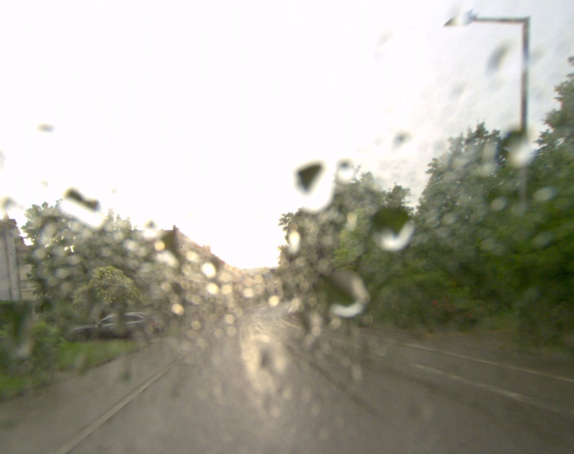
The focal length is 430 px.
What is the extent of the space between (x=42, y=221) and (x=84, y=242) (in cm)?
487

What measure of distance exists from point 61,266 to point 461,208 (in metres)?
33.0

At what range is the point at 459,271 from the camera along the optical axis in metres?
23.8

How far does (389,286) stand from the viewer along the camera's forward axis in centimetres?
2023

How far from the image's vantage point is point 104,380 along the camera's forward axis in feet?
31.0

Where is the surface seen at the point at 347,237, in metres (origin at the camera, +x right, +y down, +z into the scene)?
(3.97, 0.89, 30.88)

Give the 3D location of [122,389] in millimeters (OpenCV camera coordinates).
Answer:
(-3647, 3517, 8555)

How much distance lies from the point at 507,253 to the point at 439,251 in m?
12.9

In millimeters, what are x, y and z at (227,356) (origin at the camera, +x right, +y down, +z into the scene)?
(-2156, 4540, 14323)

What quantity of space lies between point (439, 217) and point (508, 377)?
1565 centimetres

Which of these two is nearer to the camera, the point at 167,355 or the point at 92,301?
the point at 167,355

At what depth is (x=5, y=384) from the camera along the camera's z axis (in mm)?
7528

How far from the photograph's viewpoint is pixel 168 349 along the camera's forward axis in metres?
17.1

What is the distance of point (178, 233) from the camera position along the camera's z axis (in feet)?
227

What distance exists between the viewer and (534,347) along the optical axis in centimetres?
1067

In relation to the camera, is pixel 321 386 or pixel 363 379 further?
pixel 363 379

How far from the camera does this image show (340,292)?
98.9 feet

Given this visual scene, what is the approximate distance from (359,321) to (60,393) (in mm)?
19845

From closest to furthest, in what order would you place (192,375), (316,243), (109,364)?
(192,375), (109,364), (316,243)

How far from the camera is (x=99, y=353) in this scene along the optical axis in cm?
1301

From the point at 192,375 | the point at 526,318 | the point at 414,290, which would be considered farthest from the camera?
the point at 414,290

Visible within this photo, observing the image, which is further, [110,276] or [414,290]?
[110,276]

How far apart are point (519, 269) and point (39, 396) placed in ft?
35.6
